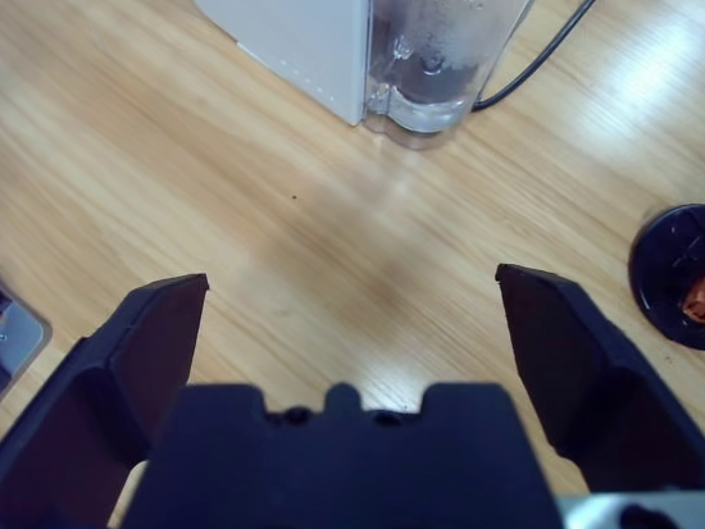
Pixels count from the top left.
Query: Find the distance between pixel (504, 354) and the camera. Round it. Write numbers in words.
Result: Twenty-eight centimetres
Query: Tell me how far into the scene the black capsule stand near (690, 277) sits, measured from the camera. Round it. Write numbers in words.
Result: Twenty-seven centimetres
Query: In this photo, does pixel (617, 215) lie less than 15 centimetres from the point the shot was taken from?
Result: No
Query: Tell me if pixel (16, 59) is beyond 70 centimetres from the camera.
Result: No
